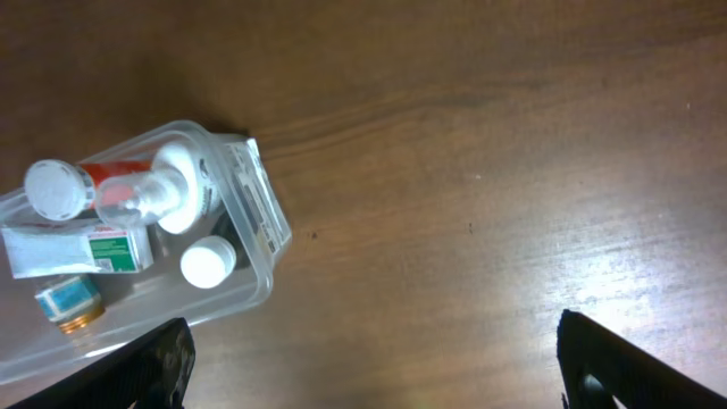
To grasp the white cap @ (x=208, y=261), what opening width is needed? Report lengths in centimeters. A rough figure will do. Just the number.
3

